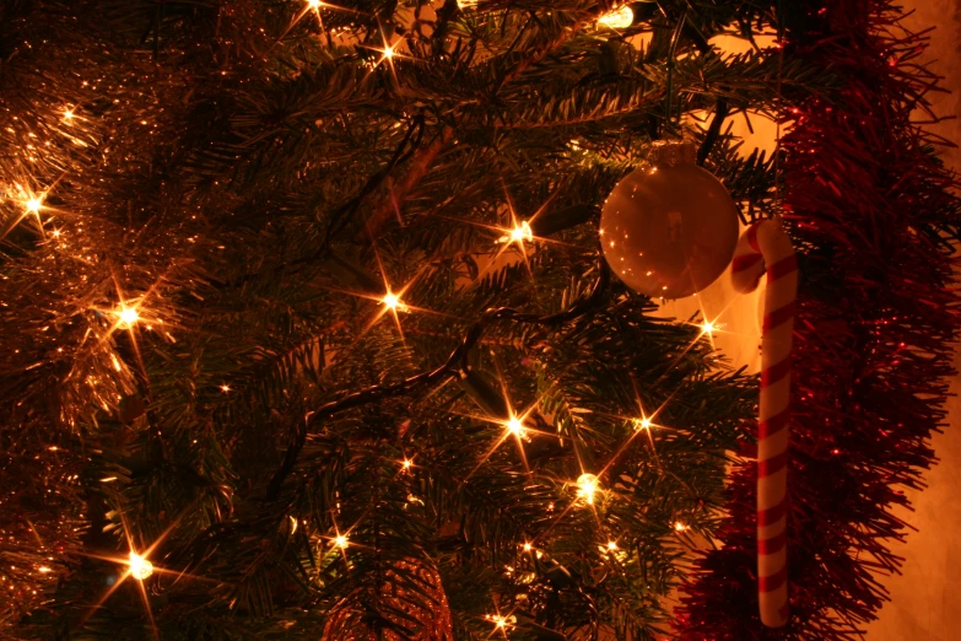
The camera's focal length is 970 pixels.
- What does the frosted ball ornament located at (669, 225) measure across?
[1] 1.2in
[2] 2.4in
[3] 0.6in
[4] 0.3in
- 2
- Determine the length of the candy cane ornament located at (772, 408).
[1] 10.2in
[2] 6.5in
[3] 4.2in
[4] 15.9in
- 2
